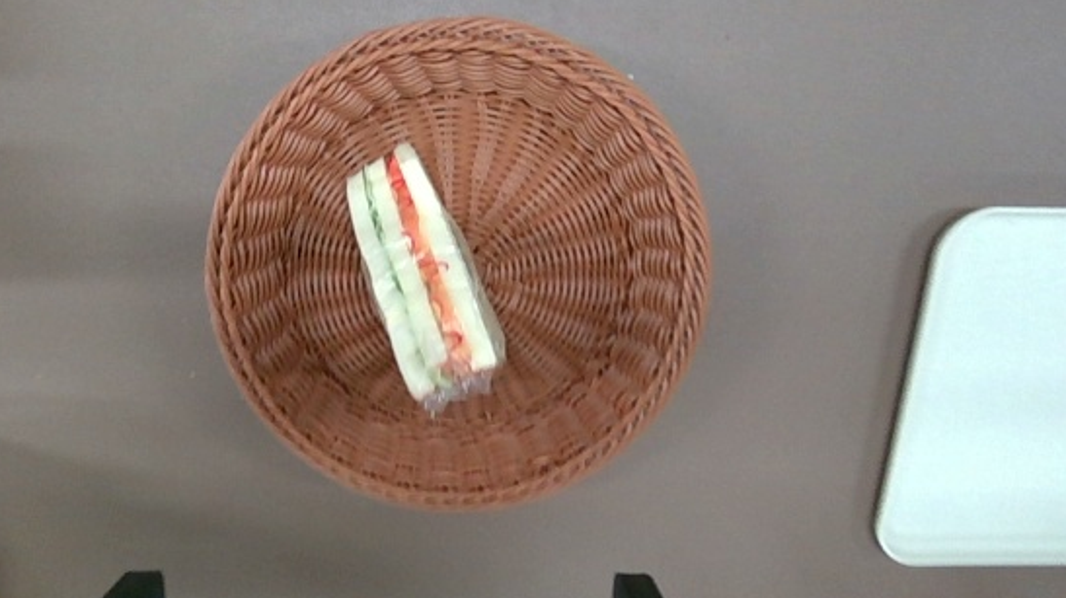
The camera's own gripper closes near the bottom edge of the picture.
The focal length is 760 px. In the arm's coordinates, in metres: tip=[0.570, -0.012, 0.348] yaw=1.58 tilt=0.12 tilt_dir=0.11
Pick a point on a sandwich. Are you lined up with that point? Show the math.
Sandwich: pixel (418, 279)
Spot straight below the gripper: (419, 318)
Error right in the image: about -0.001 m
Error up in the image: about 0.017 m
Image right, in the arm's axes = (cos(yaw), sin(yaw)) = (cos(1.58), sin(1.58)) = (-0.009, 1.000)
Image up, in the arm's axes = (-sin(yaw), cos(yaw)) = (-1.000, -0.009)
Move = error right * image right + error up * image up = -0.001 * (-0.009, 1.000) + 0.017 * (-1.000, -0.009) = (-0.017, -0.001) m
New position = tip + move = (0.570, -0.012) + (-0.017, -0.001) = (0.553, -0.013) m
Length of the move = sqrt((-0.017)^2 + (-0.001)^2) = 0.017 m
Lined up (within 0.02 m)? 0.017 < 0.02, so yes
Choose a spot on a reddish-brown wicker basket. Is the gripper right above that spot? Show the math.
Reddish-brown wicker basket: pixel (603, 254)
Spot straight below the gripper: (419, 318)
Error right in the image: about 0.114 m
Error up in the image: about 0.015 m
Image right, in the arm's axes = (cos(yaw), sin(yaw)) = (cos(1.58), sin(1.58)) = (-0.009, 1.000)
Image up, in the arm's axes = (-sin(yaw), cos(yaw)) = (-1.000, -0.009)
Move = error right * image right + error up * image up = 0.114 * (-0.009, 1.000) + 0.015 * (-1.000, -0.009) = (-0.016, 0.114) m
New position = tip + move = (0.570, -0.012) + (-0.016, 0.114) = (0.554, 0.102) m
Length of the move = sqrt((-0.016)^2 + 0.114^2) = 0.115 m
Lined up (within 0.02 m)? 0.115 >= 0.02, so no
